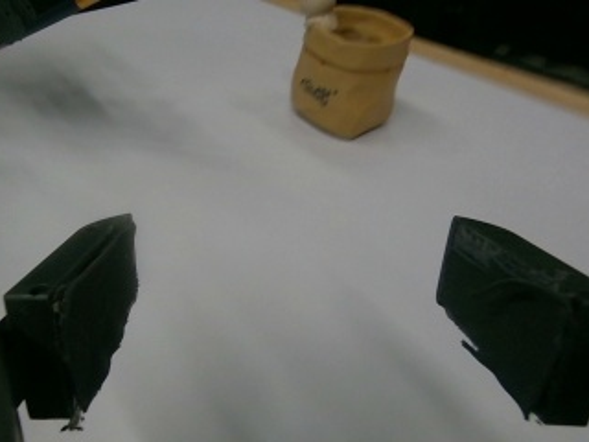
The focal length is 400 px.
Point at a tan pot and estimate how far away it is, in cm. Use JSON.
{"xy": [350, 70], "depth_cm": 28.1}
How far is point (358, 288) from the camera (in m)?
0.219
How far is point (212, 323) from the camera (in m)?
0.205
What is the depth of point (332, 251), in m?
0.238
